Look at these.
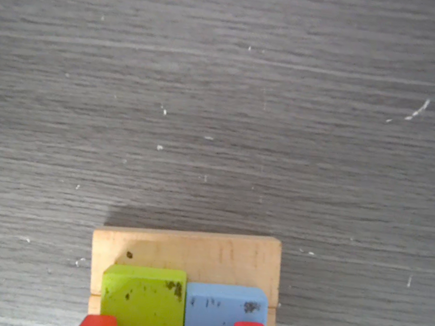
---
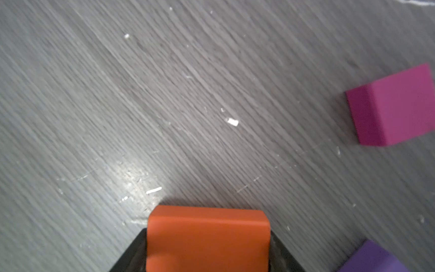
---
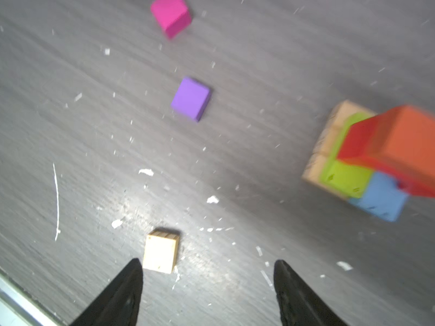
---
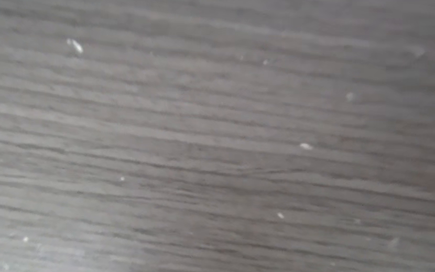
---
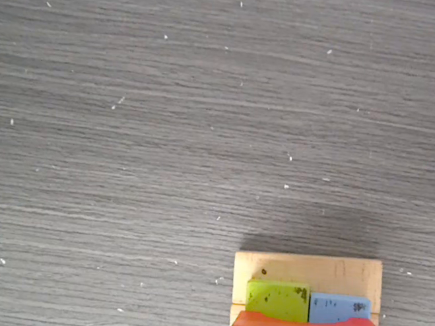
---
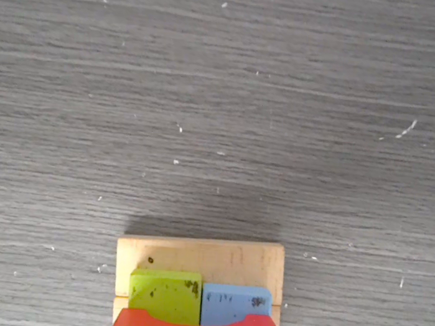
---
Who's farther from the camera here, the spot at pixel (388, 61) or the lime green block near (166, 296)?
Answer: spot at pixel (388, 61)
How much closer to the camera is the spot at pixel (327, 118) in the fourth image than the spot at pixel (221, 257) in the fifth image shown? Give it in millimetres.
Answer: 137
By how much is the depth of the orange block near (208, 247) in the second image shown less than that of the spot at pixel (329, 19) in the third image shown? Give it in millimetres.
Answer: 102
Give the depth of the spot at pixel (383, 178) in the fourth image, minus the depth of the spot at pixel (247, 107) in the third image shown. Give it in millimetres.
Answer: -86
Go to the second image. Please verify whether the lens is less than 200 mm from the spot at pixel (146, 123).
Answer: yes
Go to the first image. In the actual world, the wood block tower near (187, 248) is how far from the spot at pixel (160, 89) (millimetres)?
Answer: 65
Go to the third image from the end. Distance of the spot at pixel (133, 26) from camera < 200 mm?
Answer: yes
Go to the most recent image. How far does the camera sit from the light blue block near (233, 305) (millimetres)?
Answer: 164
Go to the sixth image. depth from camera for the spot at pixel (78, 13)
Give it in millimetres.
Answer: 200
